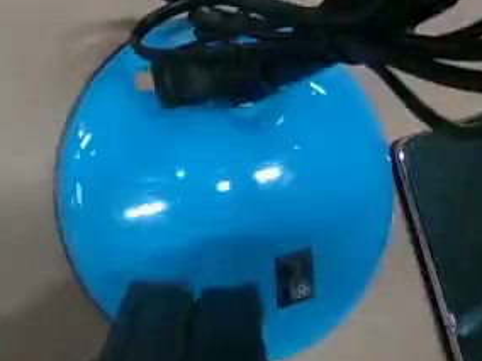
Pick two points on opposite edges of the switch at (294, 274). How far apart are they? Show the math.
Physical size ≈ 1.8 cm
Edge pixels: (293, 253), (296, 304)
Size in pixels = √((296 − 293)² + (304 − 253)²) = 51 px
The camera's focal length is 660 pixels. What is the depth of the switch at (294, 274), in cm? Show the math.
Distance = focal length × physical size ÷ size in pixels = 660 × 1.8 ÷ 51 = 23.3 cm
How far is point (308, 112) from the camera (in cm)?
27.1
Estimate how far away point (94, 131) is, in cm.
23.9
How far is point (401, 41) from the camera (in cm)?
15.4
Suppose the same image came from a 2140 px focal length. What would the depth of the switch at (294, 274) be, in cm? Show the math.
Distance = focal length × physical size ÷ size in pixels = 2140 × 1.8 ÷ 51 = 75.5 cm
